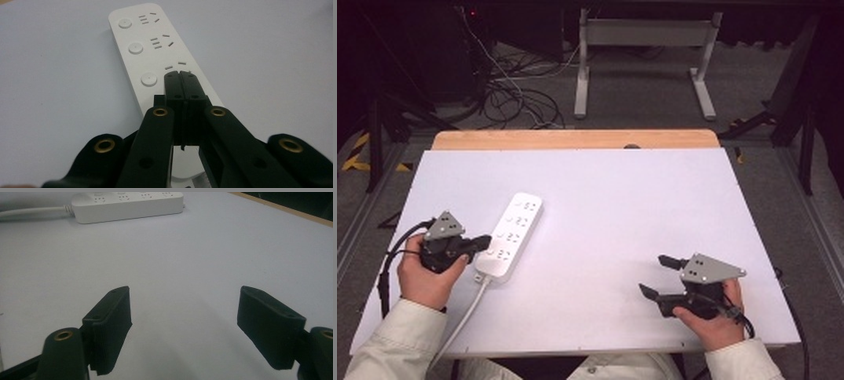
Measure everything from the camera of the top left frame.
Operator: please estimate depth for the power strip at <154, 47>
Answer in cm. No need to be exact. Answer in JSON.
Robot: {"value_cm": 18}
Operator: Distance between the power strip at <154, 47> and the round button at <149, 79> please
Answer in cm. No need to be exact. Answer in JSON.
Robot: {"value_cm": 4}
Operator: depth of the round button at <149, 79>
Answer in cm. No need to be exact. Answer in JSON.
Robot: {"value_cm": 16}
